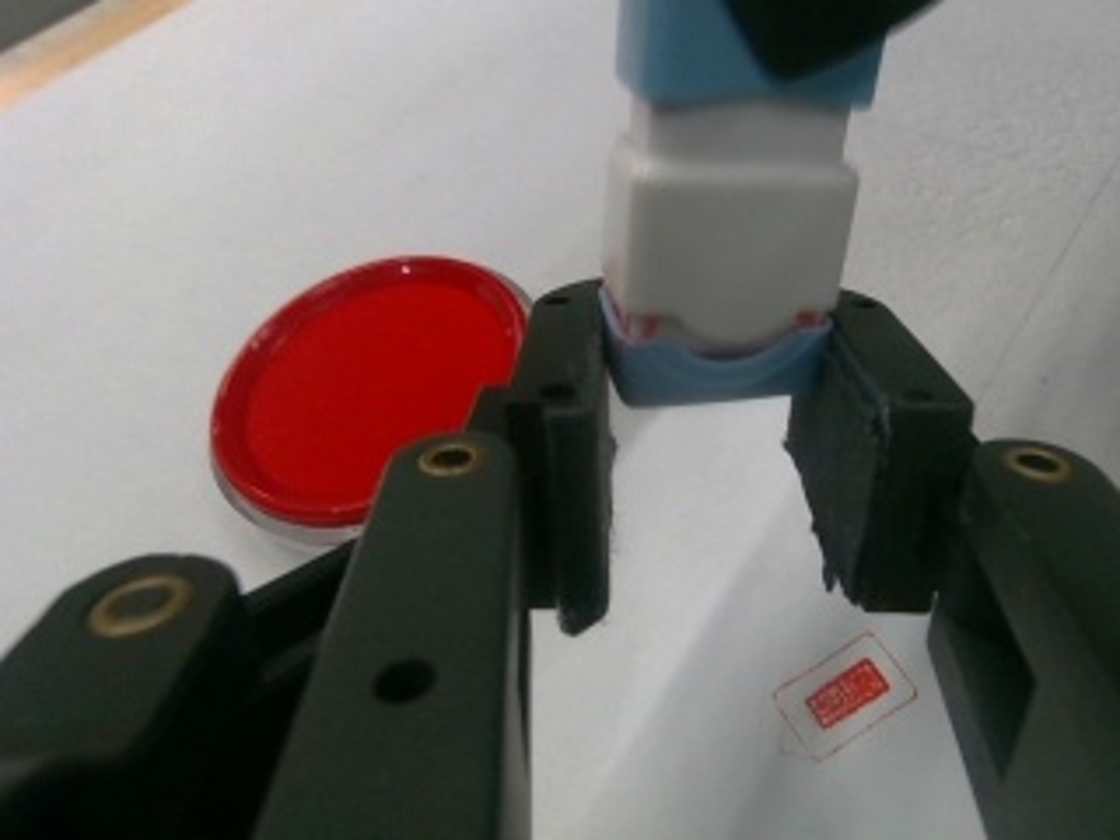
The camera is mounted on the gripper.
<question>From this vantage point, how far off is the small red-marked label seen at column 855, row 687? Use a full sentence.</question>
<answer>From the viewpoint of this photo, the small red-marked label seen at column 855, row 687 is 133 mm away.</answer>
